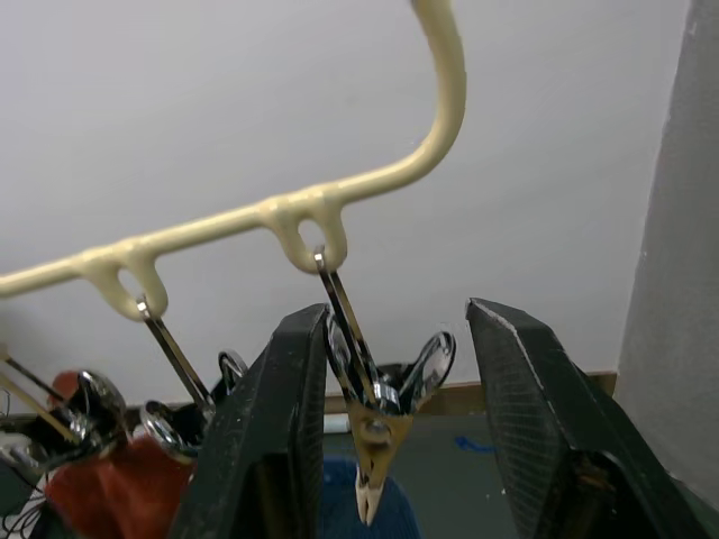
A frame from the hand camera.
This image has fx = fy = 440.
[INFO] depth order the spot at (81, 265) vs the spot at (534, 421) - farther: The spot at (81, 265)
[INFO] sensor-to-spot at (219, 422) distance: 7 cm
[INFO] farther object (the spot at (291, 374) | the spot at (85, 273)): The spot at (85, 273)
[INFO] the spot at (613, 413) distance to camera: 6 cm
